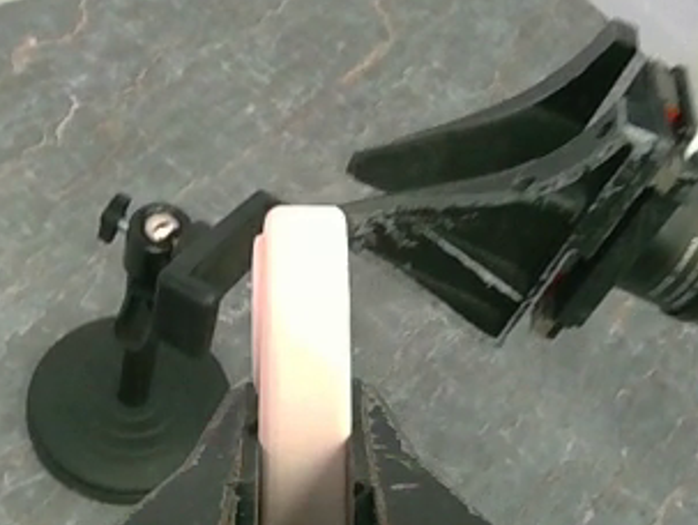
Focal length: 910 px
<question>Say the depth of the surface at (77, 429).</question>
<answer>472 mm</answer>
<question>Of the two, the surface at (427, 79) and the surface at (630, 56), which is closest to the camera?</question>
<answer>the surface at (630, 56)</answer>
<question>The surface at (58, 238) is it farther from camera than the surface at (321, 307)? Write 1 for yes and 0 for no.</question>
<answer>1</answer>
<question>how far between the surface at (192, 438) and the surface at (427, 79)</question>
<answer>369 mm</answer>
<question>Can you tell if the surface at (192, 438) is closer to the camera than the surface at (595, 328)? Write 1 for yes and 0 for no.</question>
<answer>1</answer>
